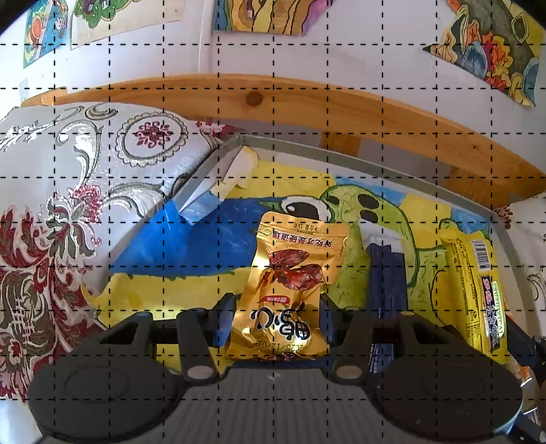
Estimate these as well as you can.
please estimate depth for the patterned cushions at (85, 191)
approx. 6.4 in
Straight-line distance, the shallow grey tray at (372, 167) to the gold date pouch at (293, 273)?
approx. 7.4 in
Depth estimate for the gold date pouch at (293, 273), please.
approx. 6.0 in
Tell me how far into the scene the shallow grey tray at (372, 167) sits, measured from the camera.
approx. 10.7 in
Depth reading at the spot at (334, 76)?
approx. 11.2 in
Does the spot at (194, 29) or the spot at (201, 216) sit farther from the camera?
the spot at (194, 29)
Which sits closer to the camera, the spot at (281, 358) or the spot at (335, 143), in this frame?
the spot at (281, 358)
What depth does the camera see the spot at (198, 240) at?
approx. 8.0 in
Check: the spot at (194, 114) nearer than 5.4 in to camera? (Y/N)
N
